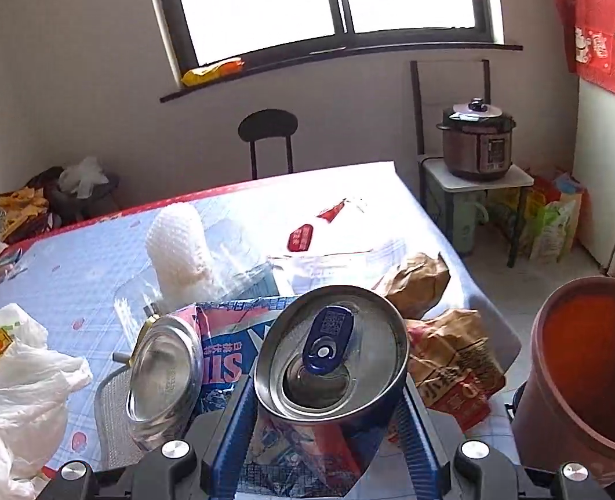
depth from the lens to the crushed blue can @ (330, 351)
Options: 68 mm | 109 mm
109 mm
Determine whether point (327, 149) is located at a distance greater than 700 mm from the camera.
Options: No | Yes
Yes
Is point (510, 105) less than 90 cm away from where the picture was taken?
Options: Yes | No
No
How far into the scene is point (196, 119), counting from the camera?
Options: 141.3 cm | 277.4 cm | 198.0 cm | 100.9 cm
141.3 cm
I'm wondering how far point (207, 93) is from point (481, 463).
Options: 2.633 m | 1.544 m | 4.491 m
1.544 m
